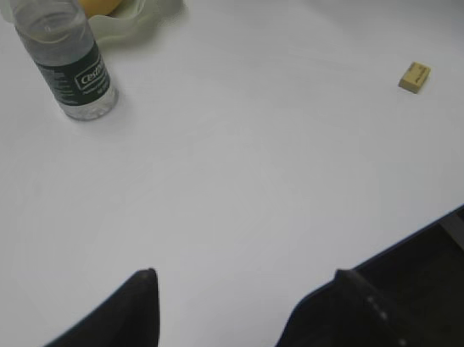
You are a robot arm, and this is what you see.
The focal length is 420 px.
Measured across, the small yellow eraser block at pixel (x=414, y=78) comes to 2.2 centimeters.
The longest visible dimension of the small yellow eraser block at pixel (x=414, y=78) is 3.2 centimeters.
